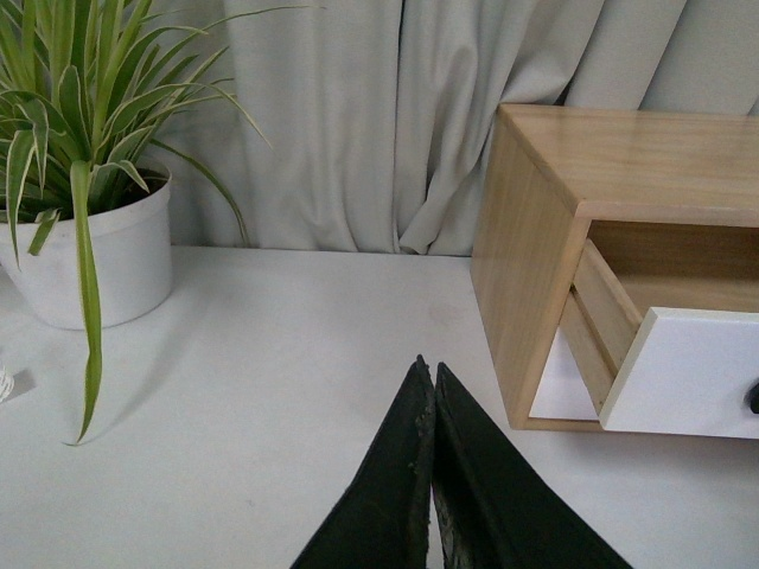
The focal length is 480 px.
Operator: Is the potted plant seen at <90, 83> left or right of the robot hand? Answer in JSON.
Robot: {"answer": "left"}
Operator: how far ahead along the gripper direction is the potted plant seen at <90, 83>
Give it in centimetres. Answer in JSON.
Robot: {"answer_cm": 35.6}
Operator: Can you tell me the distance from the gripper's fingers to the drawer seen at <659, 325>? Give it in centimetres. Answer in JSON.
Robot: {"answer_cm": 16.1}
